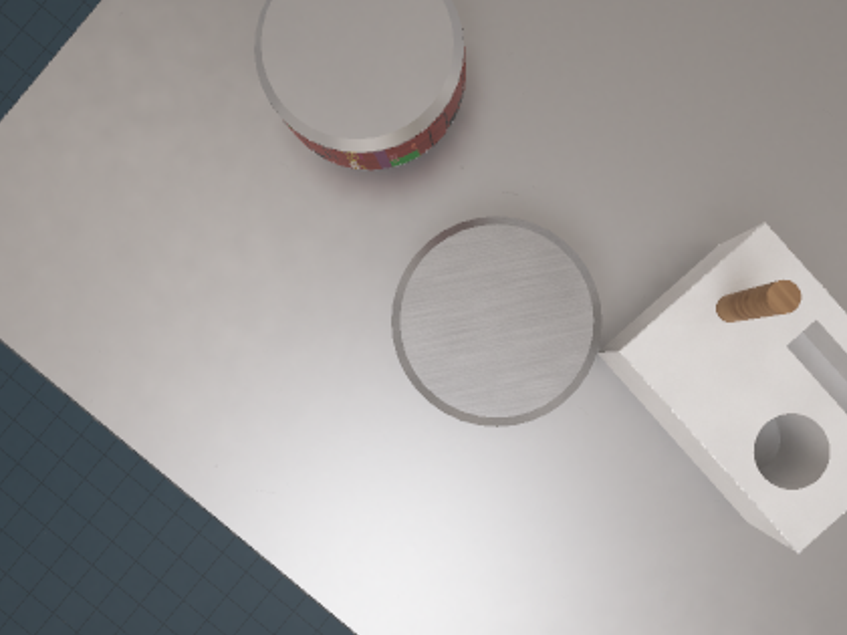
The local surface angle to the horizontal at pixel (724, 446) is 1 degree.
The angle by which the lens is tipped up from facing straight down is 6 degrees.
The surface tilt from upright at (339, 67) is 90 degrees.
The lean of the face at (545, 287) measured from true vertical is 90 degrees.
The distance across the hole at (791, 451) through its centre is 2.9 cm.
